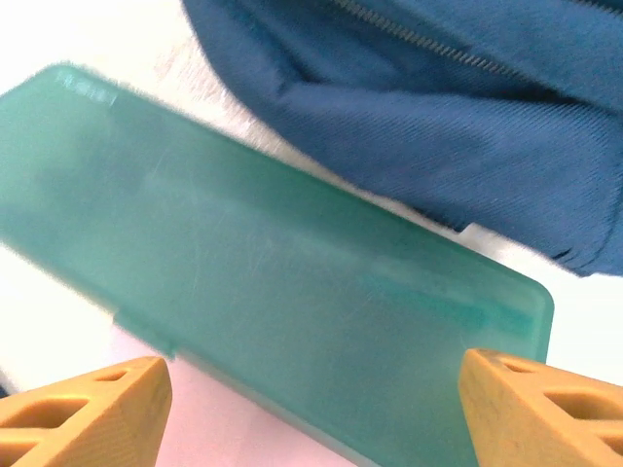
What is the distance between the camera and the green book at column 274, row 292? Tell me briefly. The green book at column 274, row 292 has a depth from the camera of 14.6 cm.
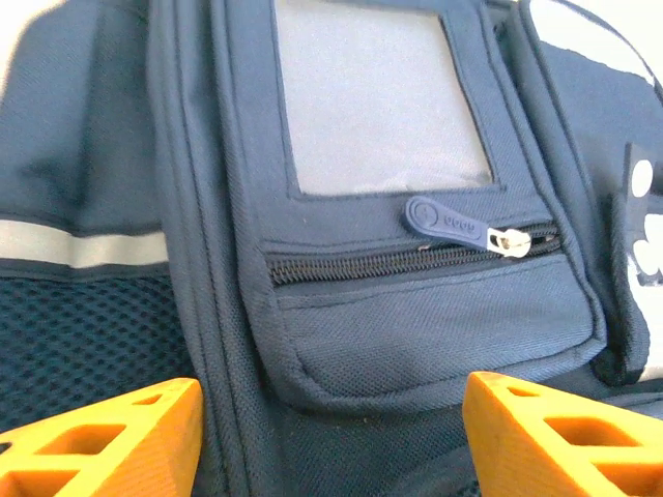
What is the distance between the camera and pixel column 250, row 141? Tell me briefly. Pixel column 250, row 141 has a depth from the camera of 11.6 cm.
